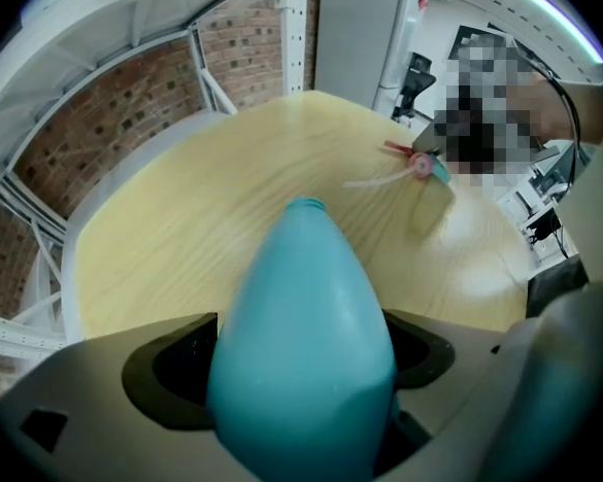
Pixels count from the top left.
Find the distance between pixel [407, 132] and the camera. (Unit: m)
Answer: 0.234 metres
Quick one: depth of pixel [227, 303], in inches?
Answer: 4.4 inches
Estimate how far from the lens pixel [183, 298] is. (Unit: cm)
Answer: 11.2 centimetres
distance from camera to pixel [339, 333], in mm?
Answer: 62 millimetres
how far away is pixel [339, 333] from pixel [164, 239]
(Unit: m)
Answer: 0.183 metres
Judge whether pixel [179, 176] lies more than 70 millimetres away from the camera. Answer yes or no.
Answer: yes
